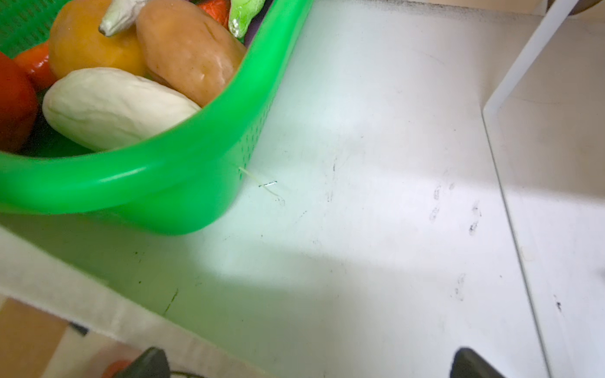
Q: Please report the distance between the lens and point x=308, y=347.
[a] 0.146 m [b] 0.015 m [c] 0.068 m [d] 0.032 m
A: [a] 0.146 m
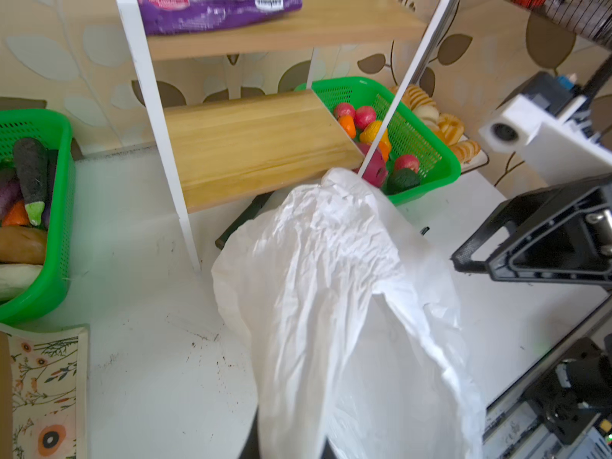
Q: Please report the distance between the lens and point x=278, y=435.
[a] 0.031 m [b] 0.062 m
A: [b] 0.062 m
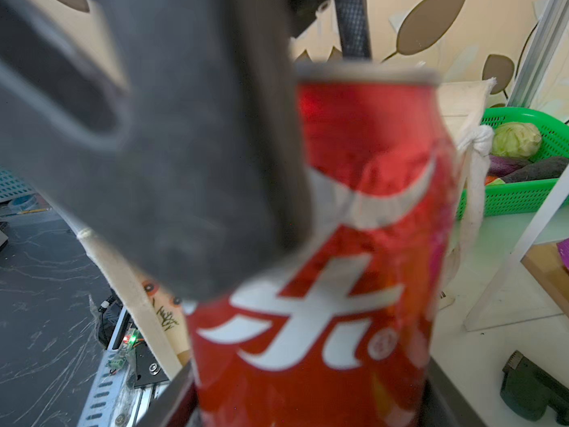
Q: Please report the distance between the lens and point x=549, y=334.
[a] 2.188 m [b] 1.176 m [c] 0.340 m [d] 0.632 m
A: [c] 0.340 m
